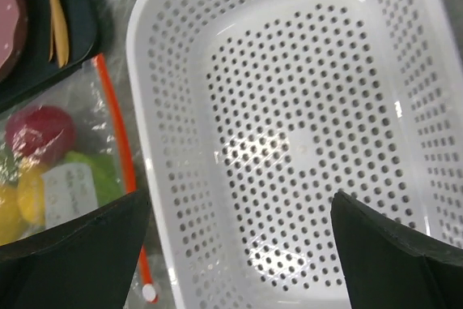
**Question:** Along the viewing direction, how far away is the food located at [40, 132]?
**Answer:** approximately 343 mm

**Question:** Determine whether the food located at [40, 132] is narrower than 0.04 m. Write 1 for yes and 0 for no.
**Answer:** 0

